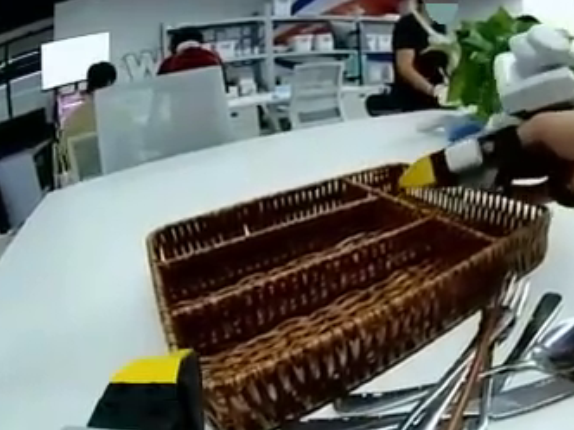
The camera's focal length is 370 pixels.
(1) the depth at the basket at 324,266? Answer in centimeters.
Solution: 29.0
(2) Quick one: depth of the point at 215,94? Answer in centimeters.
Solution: 115.1
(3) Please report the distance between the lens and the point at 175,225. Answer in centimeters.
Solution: 39.3
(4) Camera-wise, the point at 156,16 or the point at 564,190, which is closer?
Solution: point at 564,190
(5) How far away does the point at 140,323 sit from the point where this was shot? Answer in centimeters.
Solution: 31.9
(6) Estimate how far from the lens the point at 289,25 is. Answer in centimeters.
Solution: 496.8
